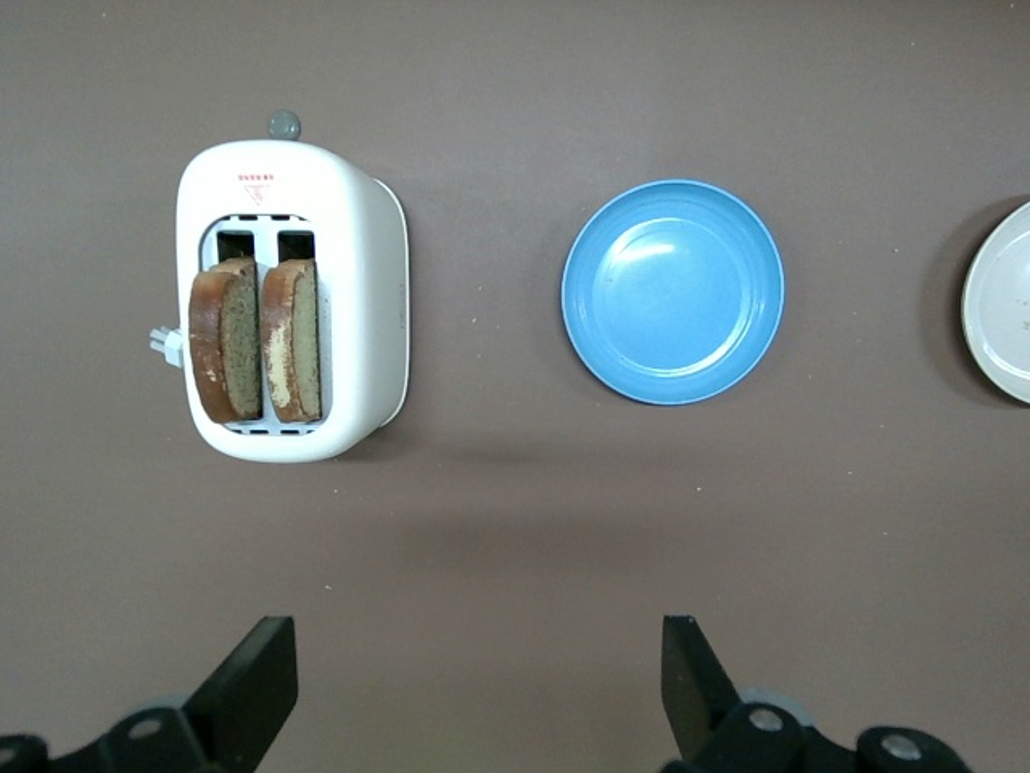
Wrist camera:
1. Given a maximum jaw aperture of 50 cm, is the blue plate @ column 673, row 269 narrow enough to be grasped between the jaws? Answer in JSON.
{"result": true}
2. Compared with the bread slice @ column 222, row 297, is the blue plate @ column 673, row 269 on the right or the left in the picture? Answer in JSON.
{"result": "right"}
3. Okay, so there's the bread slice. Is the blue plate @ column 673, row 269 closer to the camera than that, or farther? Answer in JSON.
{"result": "farther"}
